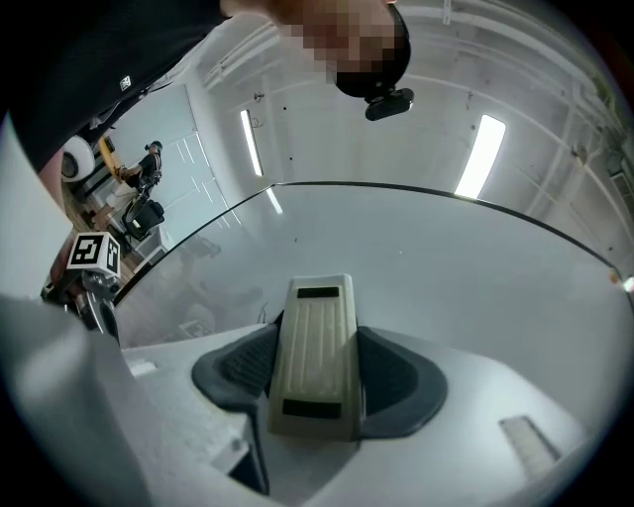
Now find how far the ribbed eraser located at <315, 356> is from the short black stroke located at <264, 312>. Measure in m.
0.090 metres

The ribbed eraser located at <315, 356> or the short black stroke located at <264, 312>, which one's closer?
the ribbed eraser

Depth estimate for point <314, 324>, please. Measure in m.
0.093 metres

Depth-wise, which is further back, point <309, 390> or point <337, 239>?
point <337, 239>

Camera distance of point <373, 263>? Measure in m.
0.165 metres

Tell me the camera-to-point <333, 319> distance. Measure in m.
0.094 metres

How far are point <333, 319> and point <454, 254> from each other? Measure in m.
0.173 metres

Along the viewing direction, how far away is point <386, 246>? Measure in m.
0.181 metres

